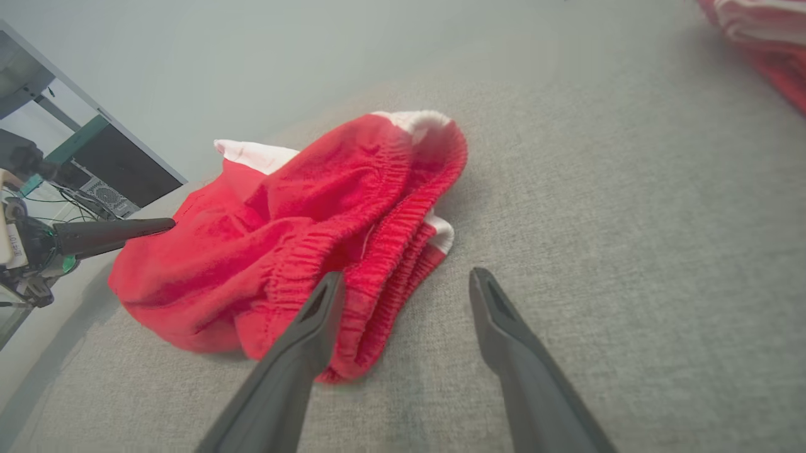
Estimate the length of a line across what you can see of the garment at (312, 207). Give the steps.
Actual size ~ 13.9 cm
Edge pixels: (219, 351), (375, 113)
Size in the image = sqrt((375 - 219)**2 + (351 - 113)**2) = 285 px
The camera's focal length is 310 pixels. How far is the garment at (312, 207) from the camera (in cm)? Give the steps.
Distance = focal length * actual size / size in the image = 310 * 13.9 / 285 = 15.1 cm
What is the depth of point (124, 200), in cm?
123.2
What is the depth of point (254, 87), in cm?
66.2
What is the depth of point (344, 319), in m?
0.12
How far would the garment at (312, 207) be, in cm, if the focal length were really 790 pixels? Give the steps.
Distance = focal length * actual size / size in the image = 790 * 13.9 / 285 = 38.5 cm
